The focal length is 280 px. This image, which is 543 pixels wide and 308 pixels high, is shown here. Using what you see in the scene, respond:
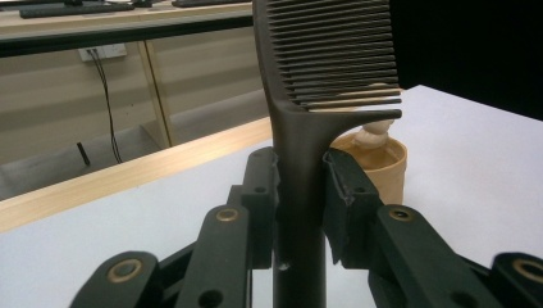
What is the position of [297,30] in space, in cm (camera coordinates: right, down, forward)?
(0.8, -4.0, 8.9)

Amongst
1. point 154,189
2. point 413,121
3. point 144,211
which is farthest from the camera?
point 413,121

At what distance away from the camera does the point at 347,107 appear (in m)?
0.087

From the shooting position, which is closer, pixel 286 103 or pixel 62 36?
pixel 286 103

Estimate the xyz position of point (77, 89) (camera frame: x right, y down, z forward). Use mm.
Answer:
(-818, -273, 1160)

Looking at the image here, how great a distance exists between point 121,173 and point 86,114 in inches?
41.19

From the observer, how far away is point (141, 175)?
0.395 m

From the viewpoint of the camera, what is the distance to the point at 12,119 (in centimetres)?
108.1

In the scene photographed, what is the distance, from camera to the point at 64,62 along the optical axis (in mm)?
1095

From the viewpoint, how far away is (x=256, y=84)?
1723mm

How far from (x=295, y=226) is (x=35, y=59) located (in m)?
1.368

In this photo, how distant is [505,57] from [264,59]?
953mm

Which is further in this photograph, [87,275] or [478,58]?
[478,58]

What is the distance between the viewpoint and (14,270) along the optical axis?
24.7cm

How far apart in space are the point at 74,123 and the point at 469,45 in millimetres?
1515

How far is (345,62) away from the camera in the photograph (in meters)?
0.087

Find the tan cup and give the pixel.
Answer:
[383, 168]

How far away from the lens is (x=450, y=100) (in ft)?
1.787
